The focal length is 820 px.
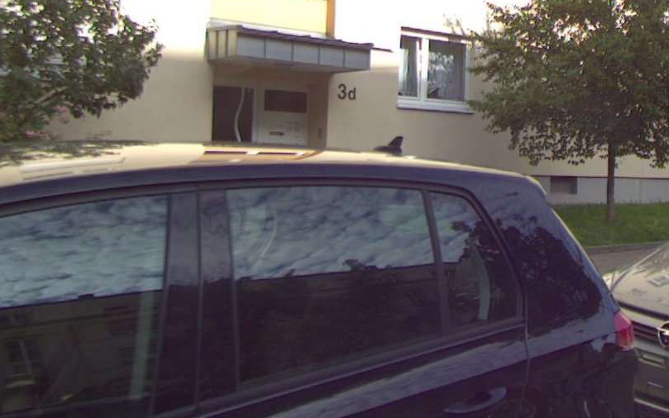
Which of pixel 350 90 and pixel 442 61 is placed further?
pixel 442 61

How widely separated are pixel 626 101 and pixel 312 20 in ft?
17.5

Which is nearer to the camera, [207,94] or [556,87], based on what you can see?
[556,87]

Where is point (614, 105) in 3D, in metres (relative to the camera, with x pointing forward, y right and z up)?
(11.50, 4.09, 1.45)

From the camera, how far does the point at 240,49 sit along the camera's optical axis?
1173cm

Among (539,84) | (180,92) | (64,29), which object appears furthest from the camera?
(539,84)

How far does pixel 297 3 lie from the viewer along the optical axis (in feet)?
44.8

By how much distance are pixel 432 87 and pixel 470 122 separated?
3.17 feet

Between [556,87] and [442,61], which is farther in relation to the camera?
[442,61]

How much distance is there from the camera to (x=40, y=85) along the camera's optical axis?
31.1 ft

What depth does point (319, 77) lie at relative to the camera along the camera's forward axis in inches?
552

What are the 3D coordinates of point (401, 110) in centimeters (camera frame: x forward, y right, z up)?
(1448, 121, 169)

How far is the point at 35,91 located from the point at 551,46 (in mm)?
7757

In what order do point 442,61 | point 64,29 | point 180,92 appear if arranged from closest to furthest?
point 64,29 → point 180,92 → point 442,61

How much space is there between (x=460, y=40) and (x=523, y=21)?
3.01 meters

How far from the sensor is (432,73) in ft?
50.3

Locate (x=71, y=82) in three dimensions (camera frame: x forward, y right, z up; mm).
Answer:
(9579, -2873, 1370)

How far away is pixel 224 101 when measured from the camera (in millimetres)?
16028

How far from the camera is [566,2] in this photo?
11769 mm

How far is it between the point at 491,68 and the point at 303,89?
131 inches

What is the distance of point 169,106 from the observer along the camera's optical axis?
12.5 m

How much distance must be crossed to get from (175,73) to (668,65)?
23.9 ft

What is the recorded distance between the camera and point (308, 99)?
14.3 m
